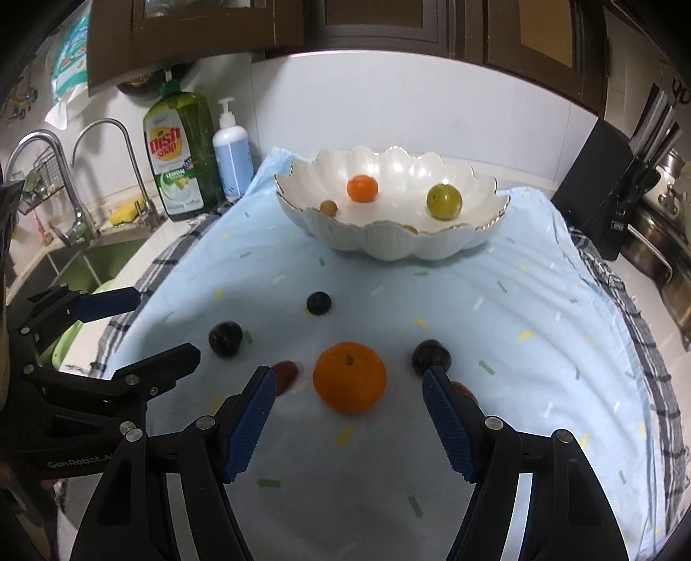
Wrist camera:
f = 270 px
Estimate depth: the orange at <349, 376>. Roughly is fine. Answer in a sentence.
The camera's distance to the orange at <349, 376> comes out to 15 centimetres.

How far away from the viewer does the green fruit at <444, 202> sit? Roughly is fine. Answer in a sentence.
The camera is separated from the green fruit at <444, 202> by 31 centimetres.

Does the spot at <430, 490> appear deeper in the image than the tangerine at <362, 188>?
no

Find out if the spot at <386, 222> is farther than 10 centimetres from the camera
yes

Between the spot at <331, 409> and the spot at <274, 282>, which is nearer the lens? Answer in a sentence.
The spot at <274, 282> and the spot at <331, 409> differ in depth, and the closer of them is the spot at <331, 409>.

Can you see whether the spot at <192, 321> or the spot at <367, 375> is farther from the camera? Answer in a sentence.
For the spot at <192, 321> versus the spot at <367, 375>, the deeper object is the spot at <192, 321>.

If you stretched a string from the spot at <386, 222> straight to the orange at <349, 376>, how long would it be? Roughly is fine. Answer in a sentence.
The Euclidean distance from the spot at <386, 222> to the orange at <349, 376> measures 12 centimetres.

